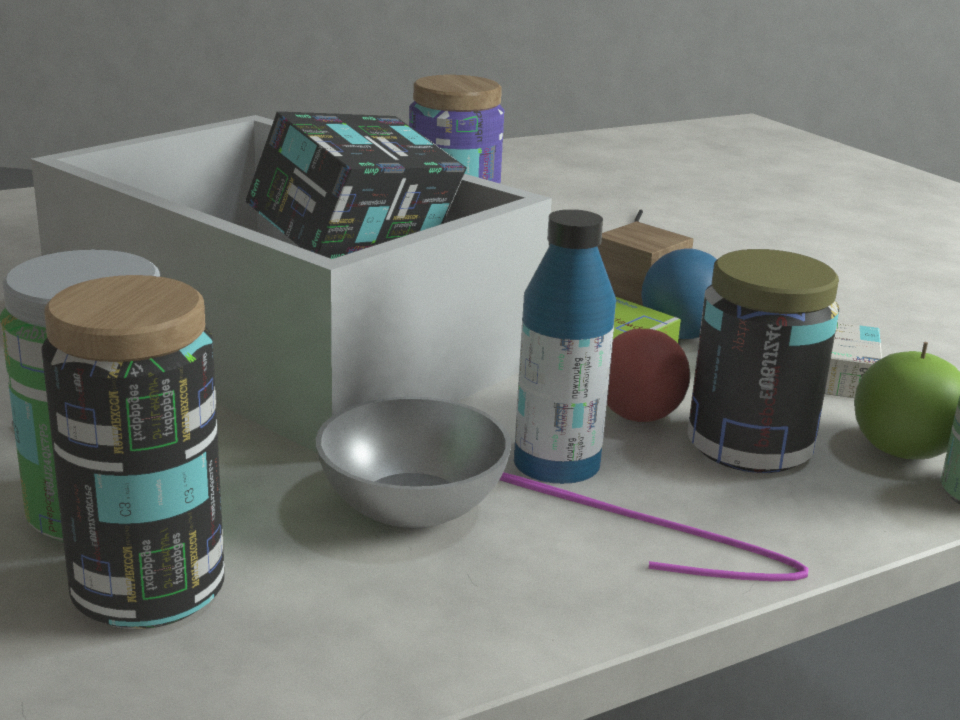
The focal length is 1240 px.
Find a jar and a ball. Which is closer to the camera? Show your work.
Jar: pixel (135, 448), depth ≈ 53.4 cm
Ball: pixel (680, 287), depth ≈ 88.2 cm
Compare the depths: 53.4 < 88.2
Answer: jar
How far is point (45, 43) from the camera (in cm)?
349.3
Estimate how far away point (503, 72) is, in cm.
334.1
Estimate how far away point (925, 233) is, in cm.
118.0
